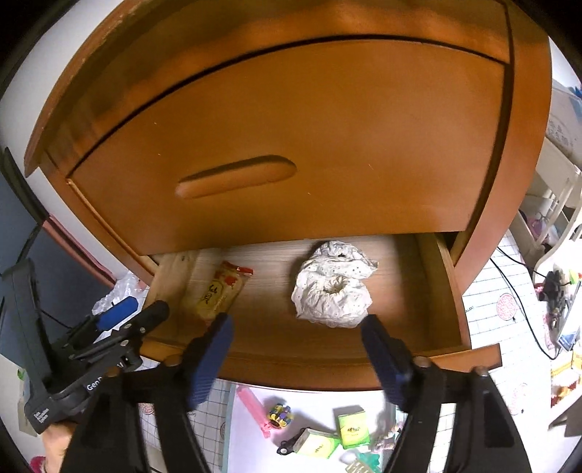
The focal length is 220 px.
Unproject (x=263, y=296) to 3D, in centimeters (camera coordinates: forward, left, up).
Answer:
(27.9, 3.5, -6.2)

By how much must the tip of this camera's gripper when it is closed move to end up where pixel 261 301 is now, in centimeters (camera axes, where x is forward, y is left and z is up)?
(14.7, 3.8, -3.1)

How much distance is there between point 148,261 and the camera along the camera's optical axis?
0.275m

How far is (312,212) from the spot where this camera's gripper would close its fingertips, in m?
0.076

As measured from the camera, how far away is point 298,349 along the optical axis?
8.95 inches

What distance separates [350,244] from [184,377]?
0.239 m

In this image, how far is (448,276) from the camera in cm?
17.2

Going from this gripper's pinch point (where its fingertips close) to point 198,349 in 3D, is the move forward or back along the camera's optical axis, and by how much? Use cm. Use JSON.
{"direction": "back", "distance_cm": 4.9}

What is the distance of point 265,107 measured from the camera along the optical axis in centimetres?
10.8

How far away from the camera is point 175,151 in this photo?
0.132m

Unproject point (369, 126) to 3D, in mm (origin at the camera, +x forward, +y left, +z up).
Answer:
(108, -45, 69)

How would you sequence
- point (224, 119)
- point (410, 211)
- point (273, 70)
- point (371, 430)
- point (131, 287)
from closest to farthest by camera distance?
point (273, 70), point (224, 119), point (410, 211), point (371, 430), point (131, 287)

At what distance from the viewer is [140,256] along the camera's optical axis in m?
0.262

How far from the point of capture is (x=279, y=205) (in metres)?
0.166

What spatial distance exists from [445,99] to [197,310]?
33.2 centimetres

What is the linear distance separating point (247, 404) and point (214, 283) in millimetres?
241

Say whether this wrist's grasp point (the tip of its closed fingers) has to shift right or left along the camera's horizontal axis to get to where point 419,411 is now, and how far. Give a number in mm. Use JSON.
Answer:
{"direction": "right", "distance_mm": 37}

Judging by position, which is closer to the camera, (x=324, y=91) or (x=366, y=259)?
(x=324, y=91)

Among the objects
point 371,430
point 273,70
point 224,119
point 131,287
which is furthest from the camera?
point 131,287

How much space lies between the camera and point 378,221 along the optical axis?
0.540 feet

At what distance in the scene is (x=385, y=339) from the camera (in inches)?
3.31

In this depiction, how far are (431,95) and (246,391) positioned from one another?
1.524 feet

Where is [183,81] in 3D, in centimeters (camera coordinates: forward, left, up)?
(9.1, 6.2, 9.6)

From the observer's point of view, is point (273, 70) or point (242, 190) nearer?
point (273, 70)

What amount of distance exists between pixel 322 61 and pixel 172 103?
0.301 ft

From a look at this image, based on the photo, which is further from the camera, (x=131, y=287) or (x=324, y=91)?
(x=131, y=287)
